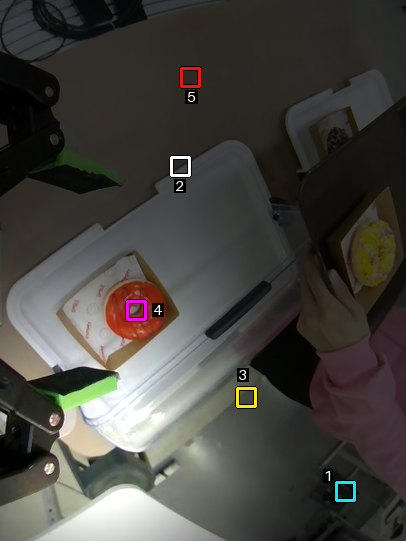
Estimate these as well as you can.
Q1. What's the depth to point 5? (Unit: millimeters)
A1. 480 mm.

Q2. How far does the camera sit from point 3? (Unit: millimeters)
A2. 1998 mm.

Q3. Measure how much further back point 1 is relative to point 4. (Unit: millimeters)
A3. 2105 mm.

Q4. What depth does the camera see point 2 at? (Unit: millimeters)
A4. 502 mm.

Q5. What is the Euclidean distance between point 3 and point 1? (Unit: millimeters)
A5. 1948 mm.

